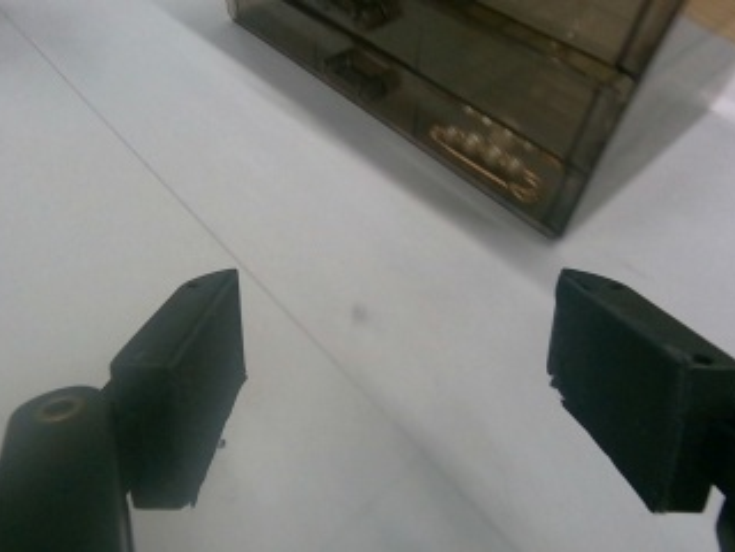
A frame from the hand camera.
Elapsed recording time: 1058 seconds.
From this vantage point, how far off is the box at (465,93) in inches? Answer: 7.5 inches
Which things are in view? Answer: Gripper fingers, a translucent brown container with a gold-coloured pin-like item inside, and a pale surface.
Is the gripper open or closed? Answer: It is open.
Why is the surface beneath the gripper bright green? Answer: It is white or pale grey, not green.
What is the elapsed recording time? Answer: The elapsed recording time is 1058 seconds.
Is the spot at (184,146) set back farther from the camera than the spot at (125,302)? Return a boolean. Answer: true
Which of the spot at (494,189) and the spot at (338,70) is at the front, depth-wise? Answer: the spot at (494,189)
8 inches — is the spot at (614,481) closer than that to the camera? Return a boolean. Answer: true
